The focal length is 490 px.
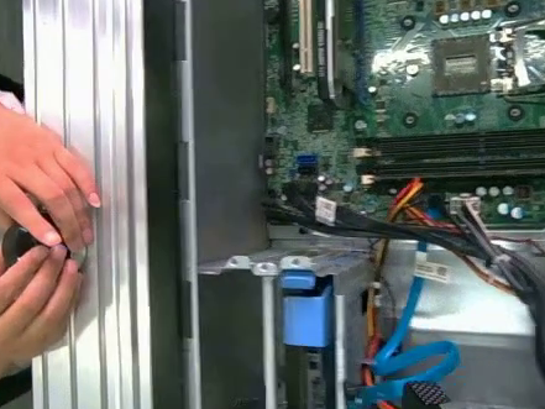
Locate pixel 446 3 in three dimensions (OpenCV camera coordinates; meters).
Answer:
(0.129, -0.149, 0.356)

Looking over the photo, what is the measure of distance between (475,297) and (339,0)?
0.787 feet

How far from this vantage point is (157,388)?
0.27 metres

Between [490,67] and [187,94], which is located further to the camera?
[490,67]

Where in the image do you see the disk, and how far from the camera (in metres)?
[308, 331], 0.257 metres

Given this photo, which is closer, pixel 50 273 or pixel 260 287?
pixel 260 287

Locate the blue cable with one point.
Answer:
(404, 316)

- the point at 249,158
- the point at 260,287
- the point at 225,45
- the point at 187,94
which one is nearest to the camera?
the point at 187,94

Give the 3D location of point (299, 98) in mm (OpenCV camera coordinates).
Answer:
(23, -87, 405)

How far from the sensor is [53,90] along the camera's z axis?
1.750 ft

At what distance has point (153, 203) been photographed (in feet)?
0.89

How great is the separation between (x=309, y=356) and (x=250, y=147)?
179 millimetres

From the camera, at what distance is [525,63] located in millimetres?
335

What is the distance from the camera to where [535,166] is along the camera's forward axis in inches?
12.93

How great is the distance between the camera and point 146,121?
0.28 m

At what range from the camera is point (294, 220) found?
1.150ft

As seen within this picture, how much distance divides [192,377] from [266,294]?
0.06 metres

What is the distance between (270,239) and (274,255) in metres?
0.08

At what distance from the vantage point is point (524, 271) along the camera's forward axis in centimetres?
28.3
